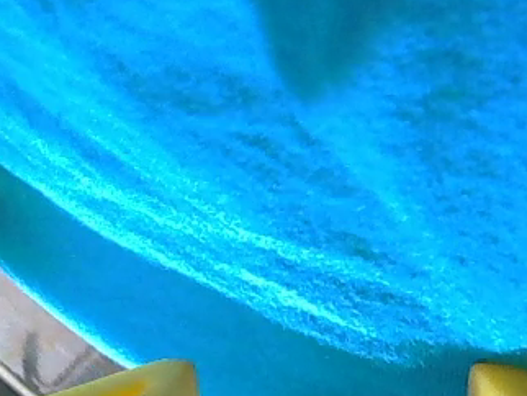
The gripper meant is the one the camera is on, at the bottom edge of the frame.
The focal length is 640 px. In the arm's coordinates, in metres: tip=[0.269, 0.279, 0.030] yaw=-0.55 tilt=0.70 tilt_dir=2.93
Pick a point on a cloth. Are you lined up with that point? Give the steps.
Cloth: at (347, 56)
Going straight down, the gripper lands at: (388, 335)
Offset right in the picture ≈ -0.010 m
Offset up in the picture ≈ 0.047 m
Picture right, in the arm's axes = (cos(yaw), sin(yaw)) = (cos(-0.55), sin(-0.55)) = (0.853, -0.523)
Picture up, in the arm's axes = (-sin(yaw), cos(yaw)) = (0.523, 0.853)
Move = offset right · picture right + offset up · picture up = -0.010 · (0.853, -0.523) + 0.047 · (0.523, 0.853) = (0.016, 0.045) m
New position = tip + move = (0.269, 0.279) + (0.016, 0.045) = (0.285, 0.324) m
Length of the move = √(0.016² + 0.045²) = 0.048 m
Lined up (within 0.02 m)? 0.048 ≥ 0.02, so no
